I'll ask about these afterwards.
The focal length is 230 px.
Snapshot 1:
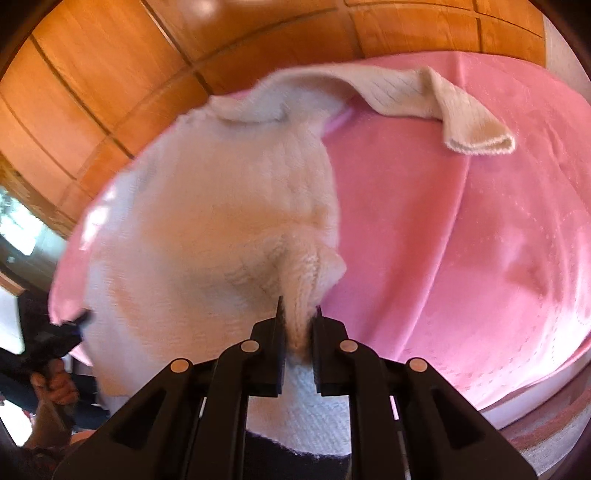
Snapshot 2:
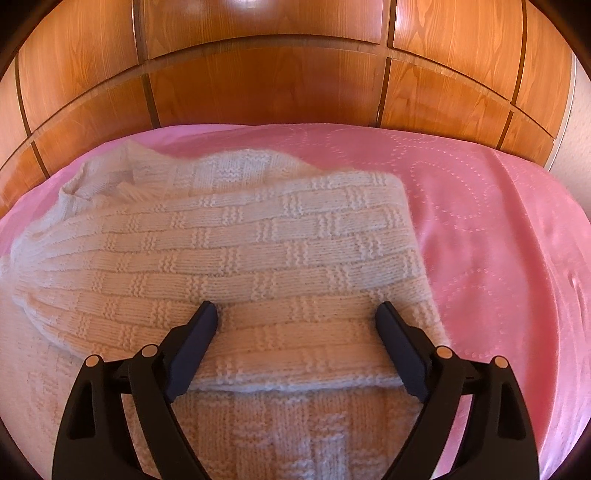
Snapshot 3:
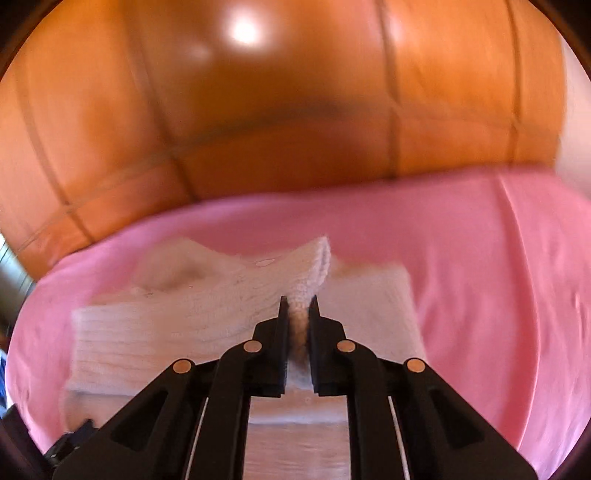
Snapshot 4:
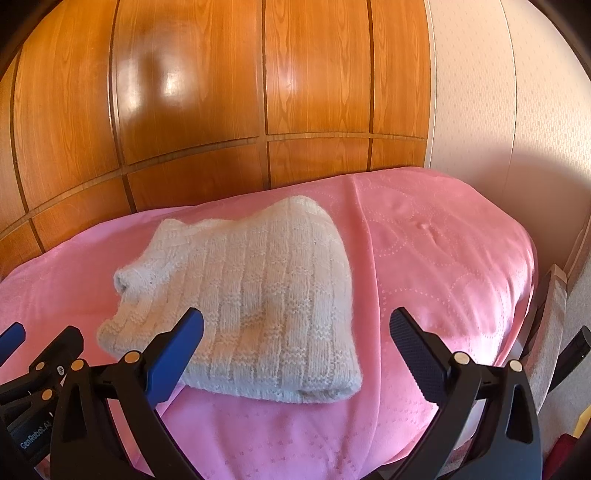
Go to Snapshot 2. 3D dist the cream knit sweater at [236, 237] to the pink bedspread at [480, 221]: 9 in.
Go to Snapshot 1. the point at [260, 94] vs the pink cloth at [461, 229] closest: The pink cloth at [461, 229].
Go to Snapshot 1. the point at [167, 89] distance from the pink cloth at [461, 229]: 27 in.
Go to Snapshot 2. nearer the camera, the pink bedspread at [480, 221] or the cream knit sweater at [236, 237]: The cream knit sweater.
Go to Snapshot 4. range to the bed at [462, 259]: 13 in.
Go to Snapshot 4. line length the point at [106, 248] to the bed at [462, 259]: 28 in.
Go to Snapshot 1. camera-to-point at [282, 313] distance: 4 in.
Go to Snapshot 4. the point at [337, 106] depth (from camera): 23 in.
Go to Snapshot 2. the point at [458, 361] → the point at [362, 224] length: 4 in.
